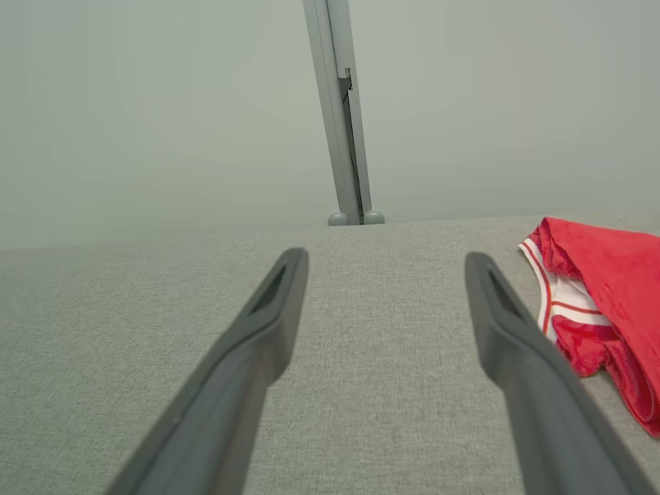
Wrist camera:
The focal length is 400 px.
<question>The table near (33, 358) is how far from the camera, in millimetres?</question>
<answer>It's about 342 millimetres away.</answer>
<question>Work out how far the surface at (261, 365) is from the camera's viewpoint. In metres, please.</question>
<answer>Approximately 0.079 metres.</answer>
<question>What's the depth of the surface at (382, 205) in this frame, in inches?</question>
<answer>Roughly 29.5 inches from the viewpoint.</answer>
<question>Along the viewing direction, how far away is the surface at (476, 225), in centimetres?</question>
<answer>Roughly 43.0 centimetres.</answer>
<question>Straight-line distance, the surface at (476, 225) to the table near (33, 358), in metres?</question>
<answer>I get 0.419 metres.</answer>
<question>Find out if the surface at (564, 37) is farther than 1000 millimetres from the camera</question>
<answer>no</answer>
